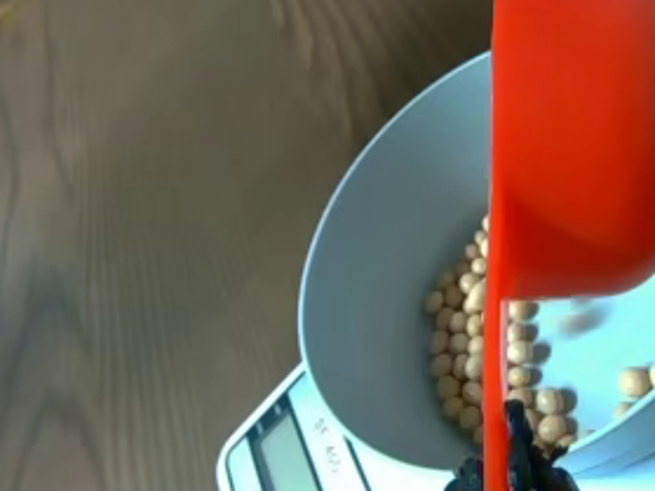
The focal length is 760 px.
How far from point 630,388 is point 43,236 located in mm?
455

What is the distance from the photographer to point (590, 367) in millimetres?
182

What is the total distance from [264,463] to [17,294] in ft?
0.97

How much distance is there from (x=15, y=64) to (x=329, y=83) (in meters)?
0.46

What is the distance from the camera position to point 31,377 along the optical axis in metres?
0.46

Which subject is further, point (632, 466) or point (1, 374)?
point (1, 374)

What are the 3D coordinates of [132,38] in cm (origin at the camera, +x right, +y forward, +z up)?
(-14.4, 63.3, 15.9)

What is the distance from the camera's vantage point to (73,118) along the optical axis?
62.0 cm

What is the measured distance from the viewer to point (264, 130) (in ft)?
1.44

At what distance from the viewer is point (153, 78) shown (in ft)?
1.87

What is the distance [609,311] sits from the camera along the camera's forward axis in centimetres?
18.6

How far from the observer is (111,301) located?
17.56 inches

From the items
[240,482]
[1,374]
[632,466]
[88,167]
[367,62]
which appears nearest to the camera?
[632,466]

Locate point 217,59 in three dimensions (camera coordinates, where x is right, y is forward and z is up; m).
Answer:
(-0.067, 0.521, 0.120)

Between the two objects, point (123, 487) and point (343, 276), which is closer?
point (343, 276)

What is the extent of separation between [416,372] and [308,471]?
7.2 centimetres

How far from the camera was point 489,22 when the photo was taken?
360 millimetres

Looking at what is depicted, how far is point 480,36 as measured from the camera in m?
0.36

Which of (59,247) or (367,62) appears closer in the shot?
(367,62)

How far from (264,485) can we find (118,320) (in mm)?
181

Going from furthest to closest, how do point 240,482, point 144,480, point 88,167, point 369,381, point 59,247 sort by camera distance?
point 88,167 > point 59,247 > point 144,480 > point 240,482 > point 369,381

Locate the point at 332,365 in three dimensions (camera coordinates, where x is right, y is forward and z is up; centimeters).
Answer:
(0.2, 19.5, -3.0)

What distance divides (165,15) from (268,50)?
16.6cm
